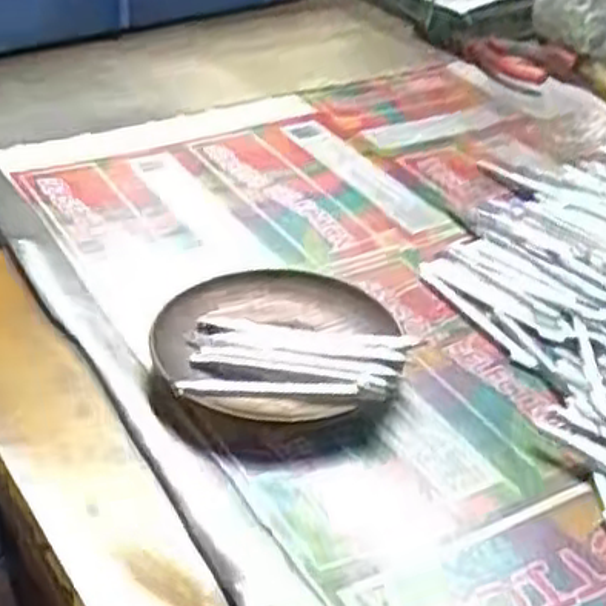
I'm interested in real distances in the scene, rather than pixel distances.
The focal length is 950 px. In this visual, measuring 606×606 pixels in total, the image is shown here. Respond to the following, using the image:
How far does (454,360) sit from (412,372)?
44 mm

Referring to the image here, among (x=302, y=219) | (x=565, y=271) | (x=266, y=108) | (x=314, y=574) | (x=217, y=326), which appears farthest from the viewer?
(x=266, y=108)

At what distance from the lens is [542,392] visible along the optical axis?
0.442m

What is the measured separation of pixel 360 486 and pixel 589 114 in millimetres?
407

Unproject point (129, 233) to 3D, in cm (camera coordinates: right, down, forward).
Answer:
(-10.1, -4.1, 55.5)

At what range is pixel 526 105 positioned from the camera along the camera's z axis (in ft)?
2.338

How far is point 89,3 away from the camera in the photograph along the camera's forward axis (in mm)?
710

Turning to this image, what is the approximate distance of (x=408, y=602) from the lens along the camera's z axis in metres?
0.341

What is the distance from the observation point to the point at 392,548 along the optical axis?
0.360m

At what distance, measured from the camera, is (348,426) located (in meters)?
0.409

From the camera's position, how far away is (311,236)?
54.6 centimetres

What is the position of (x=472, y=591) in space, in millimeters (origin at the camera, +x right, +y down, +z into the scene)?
(63, 107, 349)

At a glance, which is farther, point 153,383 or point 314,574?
point 153,383

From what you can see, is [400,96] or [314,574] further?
[400,96]

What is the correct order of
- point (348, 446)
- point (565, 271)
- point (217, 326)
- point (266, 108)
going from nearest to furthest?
point (348, 446)
point (217, 326)
point (565, 271)
point (266, 108)

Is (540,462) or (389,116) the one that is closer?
(540,462)

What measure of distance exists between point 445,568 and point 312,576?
50mm

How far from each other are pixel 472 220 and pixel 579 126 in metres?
0.188

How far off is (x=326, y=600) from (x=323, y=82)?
0.467 m

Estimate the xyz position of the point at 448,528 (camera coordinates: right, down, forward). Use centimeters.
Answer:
(5.7, 8.9, 37.2)

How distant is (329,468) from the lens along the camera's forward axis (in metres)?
0.397

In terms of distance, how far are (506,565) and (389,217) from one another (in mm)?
257

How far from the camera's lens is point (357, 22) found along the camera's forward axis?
0.809 metres
